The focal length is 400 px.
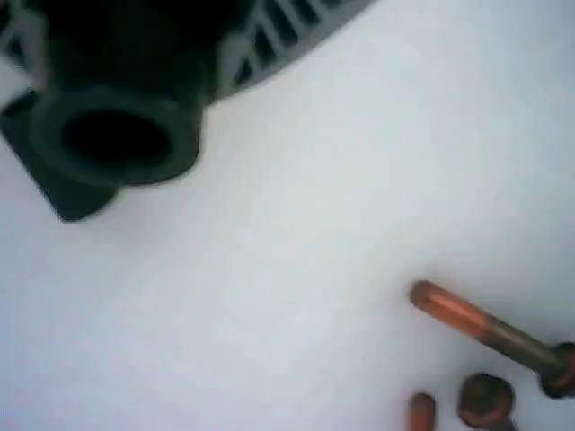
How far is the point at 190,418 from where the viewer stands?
0.206m

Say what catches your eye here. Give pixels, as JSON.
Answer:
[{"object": "black sleeve", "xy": [115, 135]}, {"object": "loose bolt", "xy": [485, 328]}]
